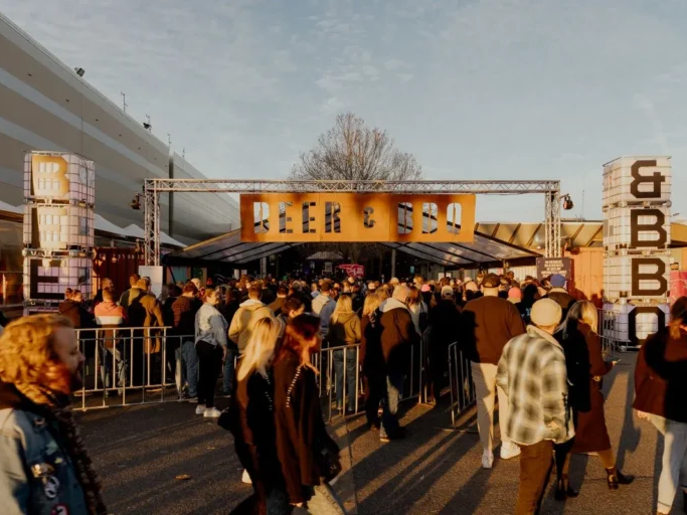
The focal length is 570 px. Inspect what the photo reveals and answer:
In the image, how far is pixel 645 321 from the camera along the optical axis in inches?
531

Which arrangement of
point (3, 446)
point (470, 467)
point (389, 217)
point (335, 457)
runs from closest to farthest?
point (3, 446) < point (335, 457) < point (470, 467) < point (389, 217)

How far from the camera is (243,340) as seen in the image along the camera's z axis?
701 cm

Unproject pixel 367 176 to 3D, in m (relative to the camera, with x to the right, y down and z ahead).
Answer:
(1.60, -5.41, 37.97)

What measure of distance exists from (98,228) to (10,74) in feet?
35.1

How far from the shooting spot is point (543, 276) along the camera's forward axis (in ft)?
53.8

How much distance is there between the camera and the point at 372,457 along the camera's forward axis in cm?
597

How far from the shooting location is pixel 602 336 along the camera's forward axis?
13.3 metres

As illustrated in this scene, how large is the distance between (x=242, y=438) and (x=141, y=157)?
4002 centimetres

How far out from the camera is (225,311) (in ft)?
31.7

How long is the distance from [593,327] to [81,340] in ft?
22.2

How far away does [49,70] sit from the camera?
26309 millimetres

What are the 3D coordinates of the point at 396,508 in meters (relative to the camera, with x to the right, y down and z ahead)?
(0.44, 2.05, 4.66)

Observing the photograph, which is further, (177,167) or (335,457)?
(177,167)

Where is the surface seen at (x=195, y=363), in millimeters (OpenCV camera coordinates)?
(-2172, 1557, 8312)

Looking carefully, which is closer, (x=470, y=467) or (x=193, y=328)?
(x=470, y=467)

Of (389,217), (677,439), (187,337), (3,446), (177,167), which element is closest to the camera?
(3,446)

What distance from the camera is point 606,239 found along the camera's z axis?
14305 millimetres

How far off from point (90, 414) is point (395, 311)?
172 inches

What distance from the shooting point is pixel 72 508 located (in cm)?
205

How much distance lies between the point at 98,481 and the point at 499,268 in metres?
24.8

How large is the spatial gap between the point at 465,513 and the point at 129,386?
617 cm

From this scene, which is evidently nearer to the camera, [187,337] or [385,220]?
[187,337]
